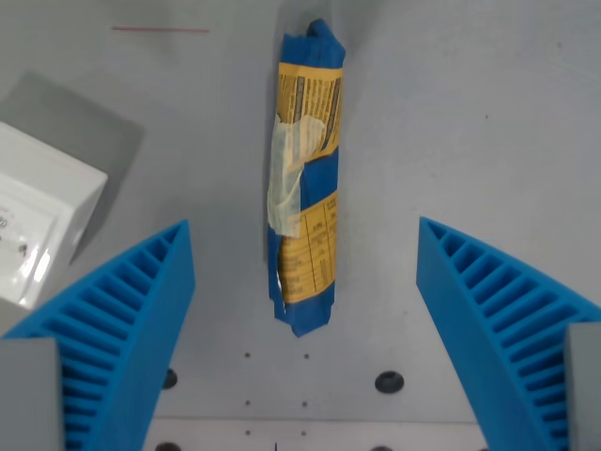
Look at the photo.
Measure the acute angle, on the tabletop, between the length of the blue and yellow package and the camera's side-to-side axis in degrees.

89 deg

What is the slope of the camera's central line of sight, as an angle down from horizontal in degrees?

66 deg

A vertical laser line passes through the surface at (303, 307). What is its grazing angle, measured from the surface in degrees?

66 deg

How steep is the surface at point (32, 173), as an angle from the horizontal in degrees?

89 deg

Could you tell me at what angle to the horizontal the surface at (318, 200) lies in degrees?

47 deg

